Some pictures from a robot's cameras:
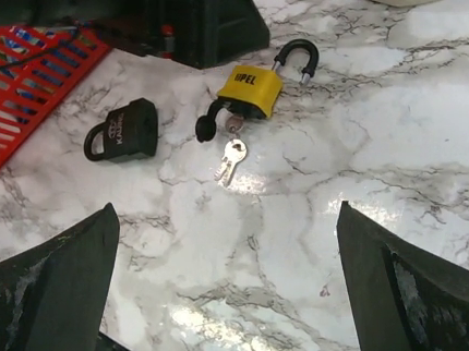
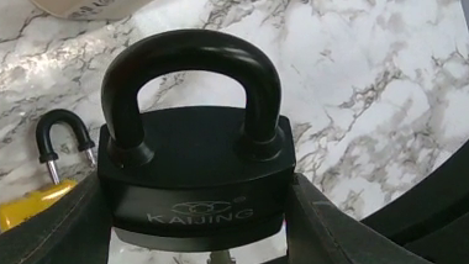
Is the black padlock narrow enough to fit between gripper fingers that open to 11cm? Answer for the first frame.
yes
